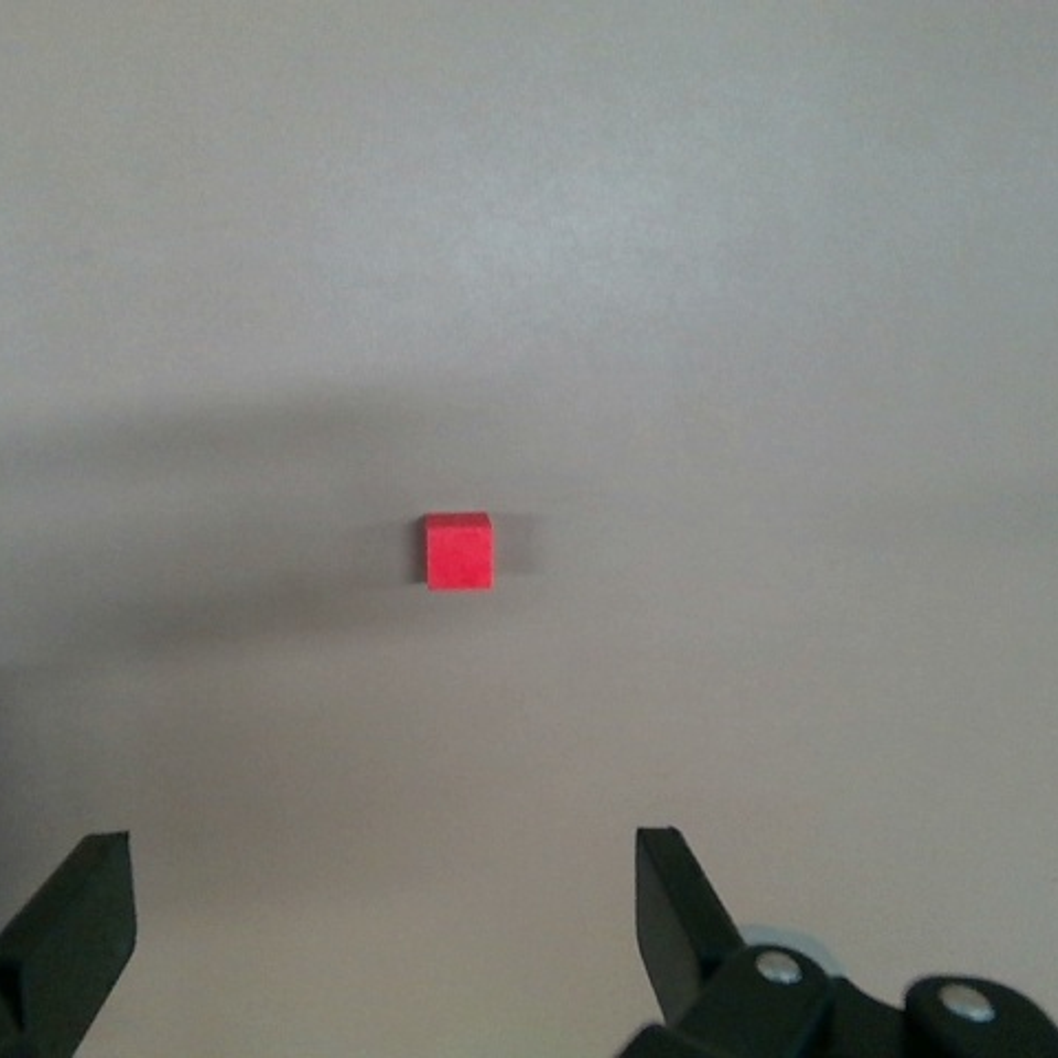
[INFO] breadth of the red cube near 459,538: 4 centimeters
